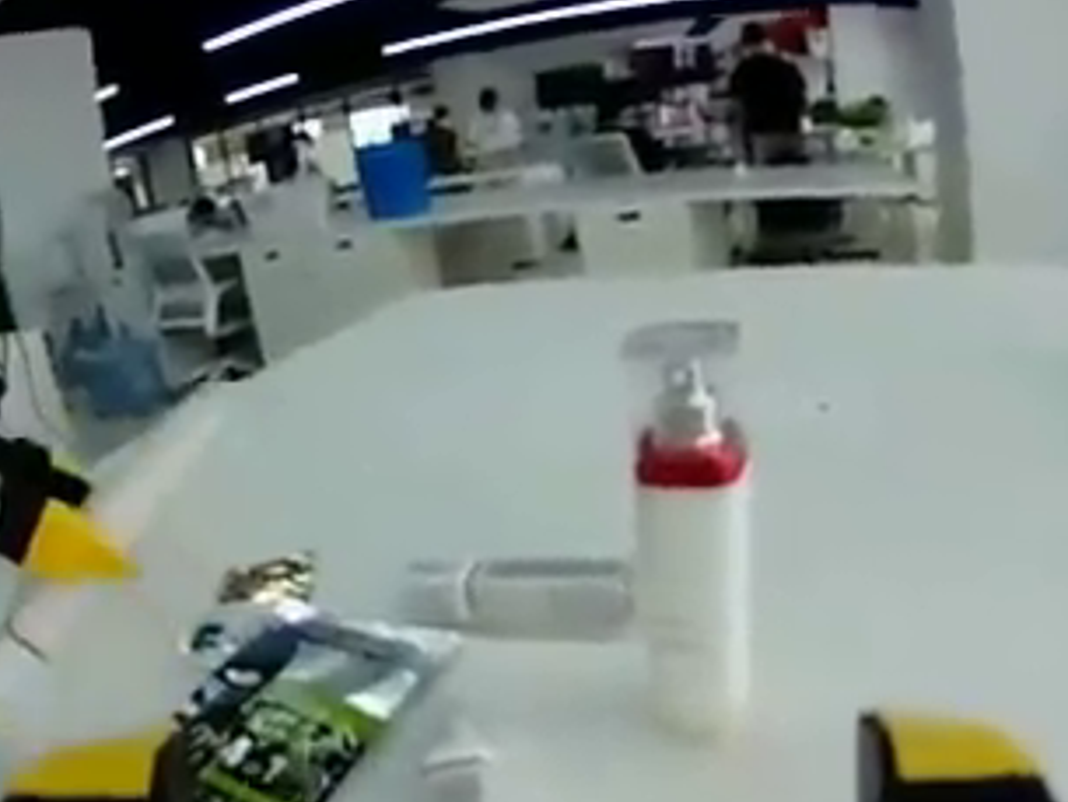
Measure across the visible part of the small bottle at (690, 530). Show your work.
Actual size ≈ 4.0 cm
Edge pixels: (637, 532), (749, 529)
Size in the image = √((749 − 637)² + (532 − 529)²) = 112 px
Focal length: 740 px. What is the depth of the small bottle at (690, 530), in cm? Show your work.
Distance = focal length × actual size ÷ size in the image = 740 × 4.0 ÷ 112 = 26.4 cm
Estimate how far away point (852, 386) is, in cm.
60.5
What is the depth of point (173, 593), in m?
0.447
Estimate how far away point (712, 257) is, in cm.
279.2
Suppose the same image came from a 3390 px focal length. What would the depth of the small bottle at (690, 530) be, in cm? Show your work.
Distance = focal length × actual size ÷ size in the image = 3390 × 4.0 ÷ 112 = 121.1 cm
